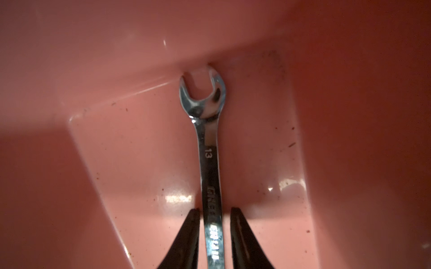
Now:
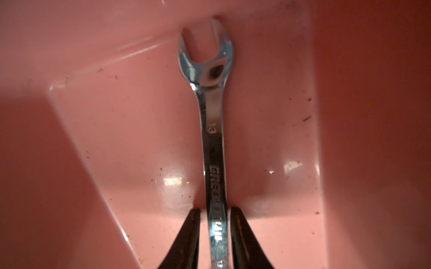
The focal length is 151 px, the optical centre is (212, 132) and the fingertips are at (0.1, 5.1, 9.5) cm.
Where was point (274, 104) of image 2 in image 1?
[264, 132]
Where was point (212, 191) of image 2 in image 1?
[208, 210]
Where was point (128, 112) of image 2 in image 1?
[137, 141]
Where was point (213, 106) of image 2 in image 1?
[209, 135]
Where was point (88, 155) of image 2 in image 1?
[97, 177]
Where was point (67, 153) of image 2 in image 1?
[82, 176]
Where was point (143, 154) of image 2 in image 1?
[149, 176]
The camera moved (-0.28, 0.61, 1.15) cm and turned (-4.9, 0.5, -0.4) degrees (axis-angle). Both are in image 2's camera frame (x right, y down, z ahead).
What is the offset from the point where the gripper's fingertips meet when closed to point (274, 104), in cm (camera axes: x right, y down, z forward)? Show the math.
In image 1: (264, 132)
Lens distortion: small
With the camera's turn undone = (264, 132) rotated by (4.9, -0.5, 0.4) degrees = (263, 119)
Disparity in y = 119 - 104 = 15 px
Pixels from centre = 119 - 132 = -13 px
Depth = (focal length * move down - pixels from centre * move ahead) / disparity = (151 * 0.61 - (-13) * 1.15) / 15 = (92.11 - (-14.95)) / 15 = 107.06 / 15 = 7.1 cm
Right of the camera = (x - centre x) * depth / focal length = (274 - 212) * 7.1 / 151 = 2.9 cm
Down from the camera = (y - centre y) * depth / focal length = (104 - 132) * 7.1 / 151 = -1.3 cm
From the fingertips = (right, down, depth) - fingertips = (2.9, -1.3, 7.1) - (0.1, 5.1, 9.5) = (2.8, -6.4, -2.4) cm
Is that point where the fingertips would close? no
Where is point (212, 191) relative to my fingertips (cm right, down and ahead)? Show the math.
In image 1: (208, 210)
Lens distortion: small
With the camera's turn undone = (208, 210) rotated by (4.9, -0.5, 0.4) degrees = (206, 194)
Disparity in x = 206 - 212 = -6 px, too small to triangulate
Estimated depth: about 8.9 cm
Right of the camera: about 0.0 cm
Down from the camera: about 3.2 cm
From the fingertips = (right, down, depth) - fingertips = (0.0, 3.2, 8.9) - (0.1, 5.1, 9.5) = (-0.1, -1.9, -0.6) cm
Is that point where the fingertips would close? no
